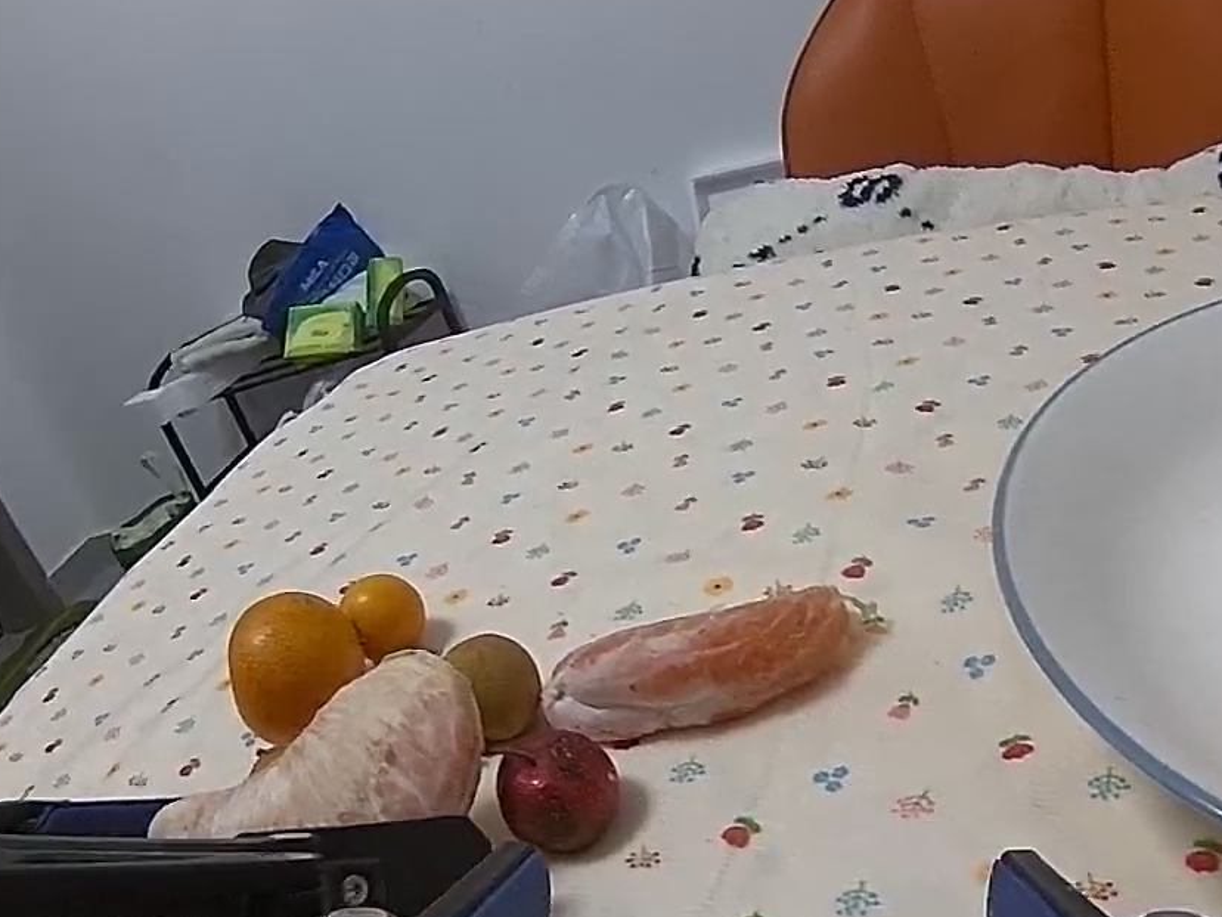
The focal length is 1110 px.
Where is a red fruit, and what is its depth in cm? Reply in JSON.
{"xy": [557, 784], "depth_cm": 21.5}
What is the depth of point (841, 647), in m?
0.252
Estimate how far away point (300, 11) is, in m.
1.609
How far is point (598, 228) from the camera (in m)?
1.526
